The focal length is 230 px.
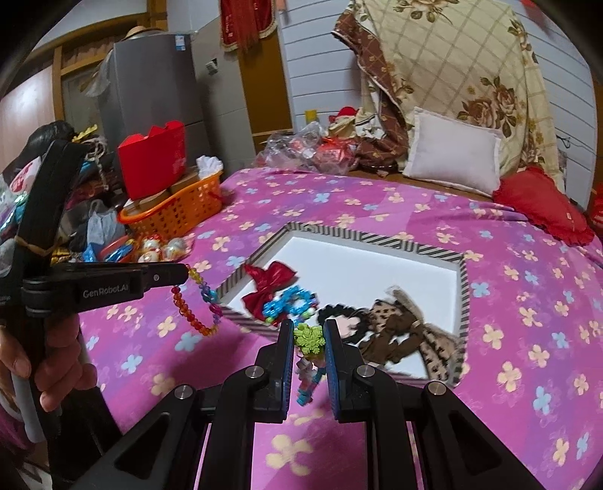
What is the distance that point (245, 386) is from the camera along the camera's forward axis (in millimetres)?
68

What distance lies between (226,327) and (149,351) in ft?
0.454

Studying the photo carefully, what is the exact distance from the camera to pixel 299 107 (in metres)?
1.107

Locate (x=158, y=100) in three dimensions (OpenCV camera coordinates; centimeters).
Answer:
(-82.8, -95.6, 87.2)

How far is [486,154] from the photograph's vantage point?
633 mm

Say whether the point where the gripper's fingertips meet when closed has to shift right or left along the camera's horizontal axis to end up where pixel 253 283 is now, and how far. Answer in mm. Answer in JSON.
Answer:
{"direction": "left", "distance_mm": 76}

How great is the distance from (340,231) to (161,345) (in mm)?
357

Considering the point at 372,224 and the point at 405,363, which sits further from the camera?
the point at 372,224

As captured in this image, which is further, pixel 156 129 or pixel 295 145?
pixel 295 145

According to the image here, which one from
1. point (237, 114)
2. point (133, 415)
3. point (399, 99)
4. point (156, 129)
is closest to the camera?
point (133, 415)

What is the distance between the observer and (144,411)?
0.671ft

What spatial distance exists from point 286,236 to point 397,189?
399mm

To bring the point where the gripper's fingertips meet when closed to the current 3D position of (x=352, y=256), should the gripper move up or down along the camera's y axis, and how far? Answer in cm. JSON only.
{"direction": "up", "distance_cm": 5.5}

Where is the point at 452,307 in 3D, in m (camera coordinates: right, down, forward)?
(0.212, 0.056, 0.278)

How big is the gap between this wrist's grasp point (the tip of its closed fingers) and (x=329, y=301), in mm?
199

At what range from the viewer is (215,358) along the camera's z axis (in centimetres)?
27.3

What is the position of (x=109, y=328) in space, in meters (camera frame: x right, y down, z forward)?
(-0.377, 0.119, 0.324)

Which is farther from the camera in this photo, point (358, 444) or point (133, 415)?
point (133, 415)

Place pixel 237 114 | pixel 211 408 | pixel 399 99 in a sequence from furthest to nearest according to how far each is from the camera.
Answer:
1. pixel 237 114
2. pixel 399 99
3. pixel 211 408

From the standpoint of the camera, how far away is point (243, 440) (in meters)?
0.046

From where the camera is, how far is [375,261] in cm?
37.8

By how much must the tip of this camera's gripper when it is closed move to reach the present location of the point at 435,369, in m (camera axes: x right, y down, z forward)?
(0.139, 0.072, 0.073)

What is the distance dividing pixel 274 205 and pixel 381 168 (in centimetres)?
50.4

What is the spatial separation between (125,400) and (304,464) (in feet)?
0.844

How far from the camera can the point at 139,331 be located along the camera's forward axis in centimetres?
31.7

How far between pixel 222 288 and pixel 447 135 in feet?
3.248

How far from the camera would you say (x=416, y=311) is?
0.255 metres
